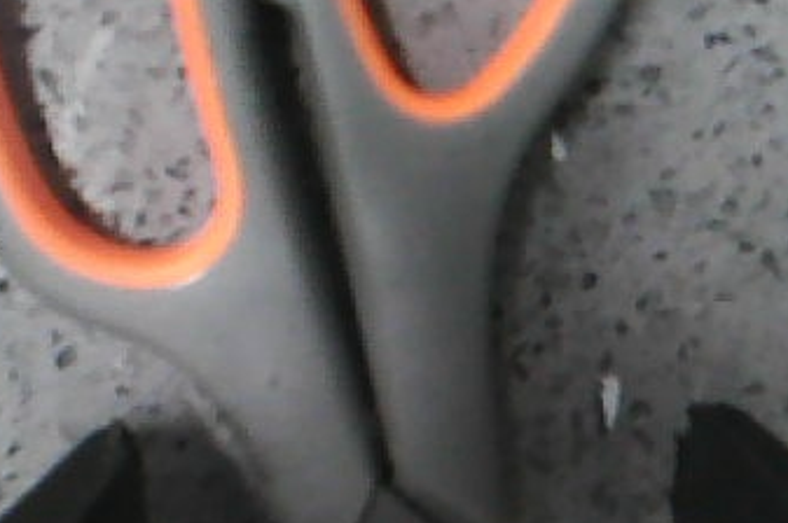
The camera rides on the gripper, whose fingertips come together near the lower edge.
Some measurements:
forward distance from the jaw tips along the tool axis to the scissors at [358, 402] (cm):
0.9
